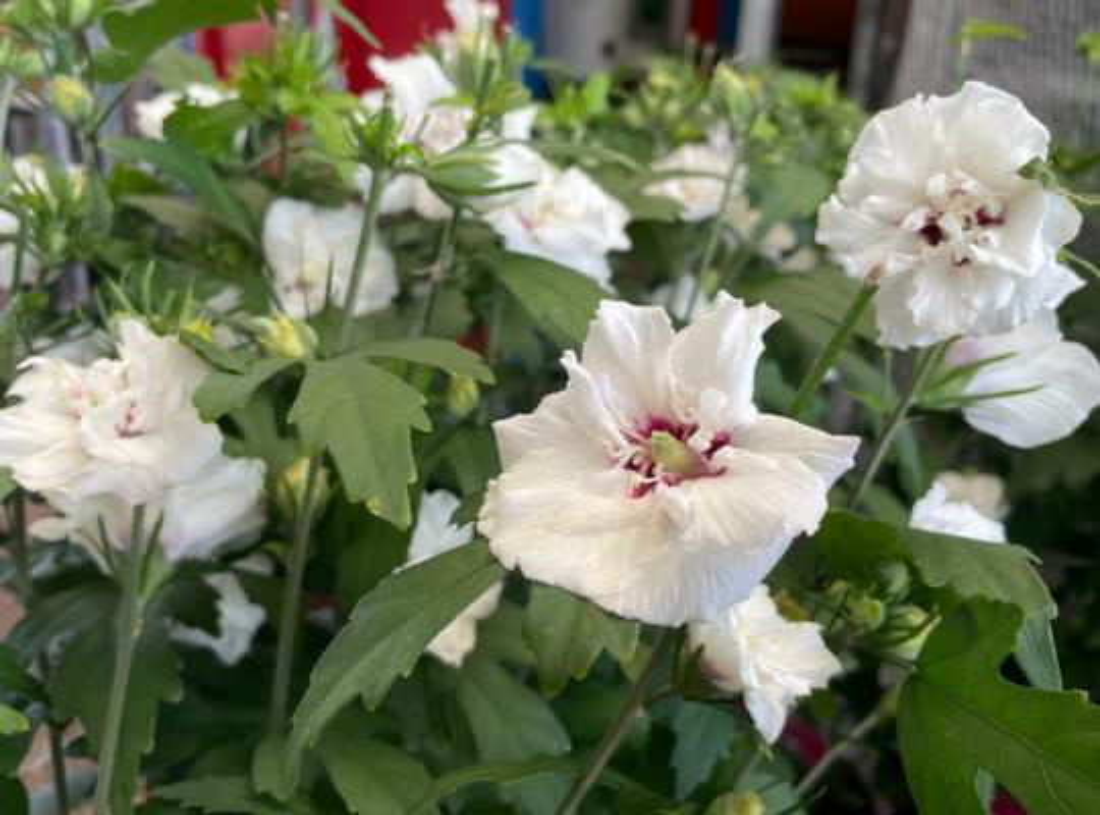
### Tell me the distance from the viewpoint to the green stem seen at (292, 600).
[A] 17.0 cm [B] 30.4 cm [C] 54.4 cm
C

